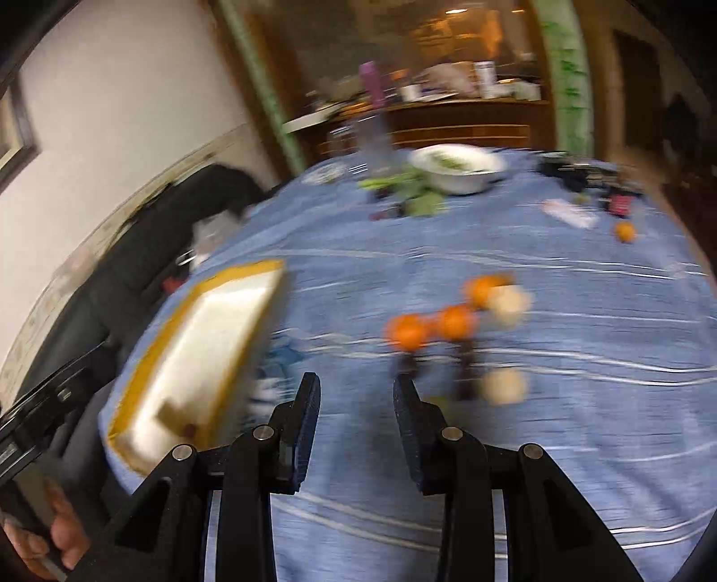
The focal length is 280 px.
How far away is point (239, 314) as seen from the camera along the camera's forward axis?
357mm

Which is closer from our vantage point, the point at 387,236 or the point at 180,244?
the point at 387,236

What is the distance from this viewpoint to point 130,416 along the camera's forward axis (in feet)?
0.83

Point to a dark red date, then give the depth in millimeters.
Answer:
(191, 430), 239 millimeters

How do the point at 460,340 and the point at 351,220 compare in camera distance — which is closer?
the point at 460,340

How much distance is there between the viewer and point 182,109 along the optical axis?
1.00 meters

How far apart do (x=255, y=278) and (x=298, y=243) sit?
0.09 metres

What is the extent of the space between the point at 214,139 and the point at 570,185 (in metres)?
1.71

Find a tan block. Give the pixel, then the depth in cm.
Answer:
(168, 410), 26.9 cm

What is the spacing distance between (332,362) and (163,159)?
4.877 feet

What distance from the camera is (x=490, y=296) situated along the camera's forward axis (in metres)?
0.23

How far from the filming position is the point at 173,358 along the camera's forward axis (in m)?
0.33

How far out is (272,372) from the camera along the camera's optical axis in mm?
271

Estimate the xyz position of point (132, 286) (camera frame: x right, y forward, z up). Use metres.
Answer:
(-0.875, 0.825, 0.090)

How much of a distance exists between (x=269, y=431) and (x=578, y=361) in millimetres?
241

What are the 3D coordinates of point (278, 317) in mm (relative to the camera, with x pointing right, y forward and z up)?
(-89, 317, -10)

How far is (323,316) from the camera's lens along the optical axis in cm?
30.6

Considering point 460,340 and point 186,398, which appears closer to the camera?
point 460,340

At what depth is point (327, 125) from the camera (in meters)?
1.08
